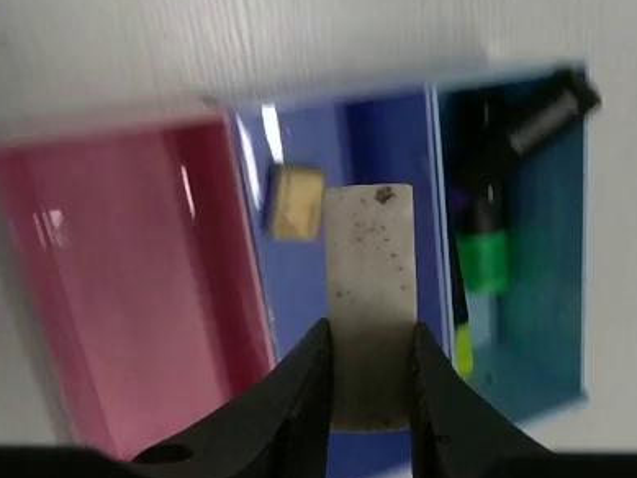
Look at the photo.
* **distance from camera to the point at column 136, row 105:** 278mm
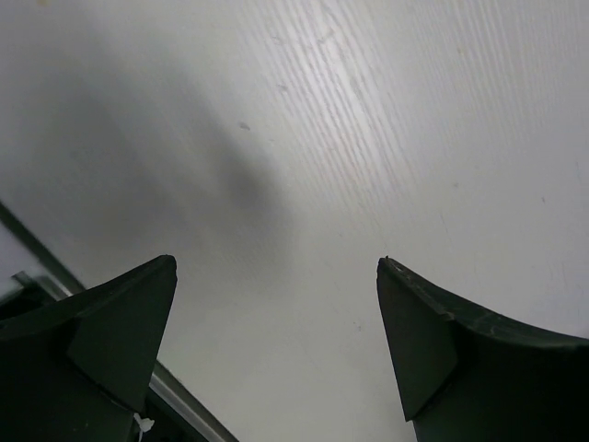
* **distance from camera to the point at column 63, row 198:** 197mm
